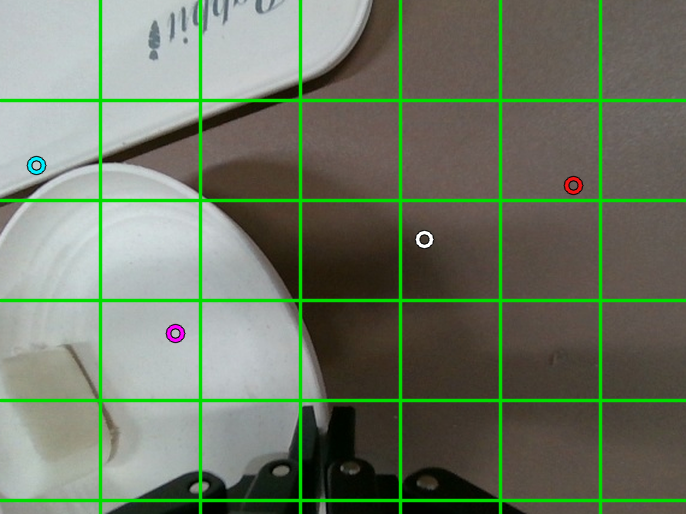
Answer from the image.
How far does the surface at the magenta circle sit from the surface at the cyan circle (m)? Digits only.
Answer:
0.129
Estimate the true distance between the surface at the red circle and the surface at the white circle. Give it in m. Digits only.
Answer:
0.056
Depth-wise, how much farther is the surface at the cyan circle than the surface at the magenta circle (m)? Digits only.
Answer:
0.047
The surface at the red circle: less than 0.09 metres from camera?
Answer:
no
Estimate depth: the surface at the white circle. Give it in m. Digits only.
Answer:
0.180
